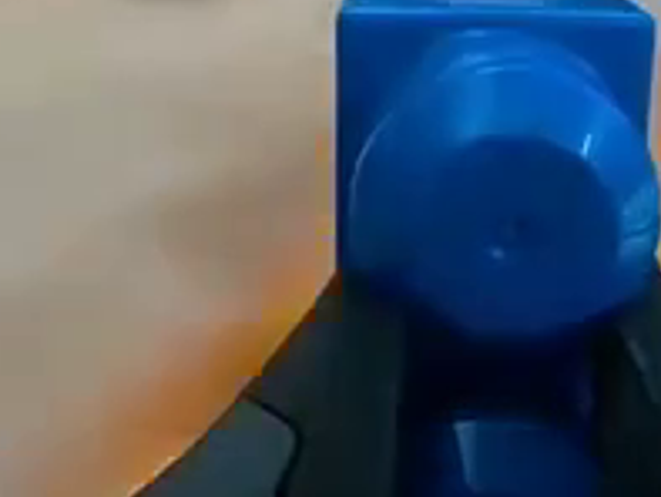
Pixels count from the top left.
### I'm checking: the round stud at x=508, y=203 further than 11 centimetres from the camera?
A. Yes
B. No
B. No

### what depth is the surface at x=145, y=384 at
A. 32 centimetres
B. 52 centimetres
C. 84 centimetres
A. 32 centimetres

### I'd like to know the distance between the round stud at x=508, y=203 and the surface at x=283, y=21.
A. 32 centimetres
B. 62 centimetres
A. 32 centimetres

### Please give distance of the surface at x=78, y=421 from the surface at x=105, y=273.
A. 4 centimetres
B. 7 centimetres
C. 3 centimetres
A. 4 centimetres

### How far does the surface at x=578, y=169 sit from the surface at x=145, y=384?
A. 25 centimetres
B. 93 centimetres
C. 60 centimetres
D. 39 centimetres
A. 25 centimetres

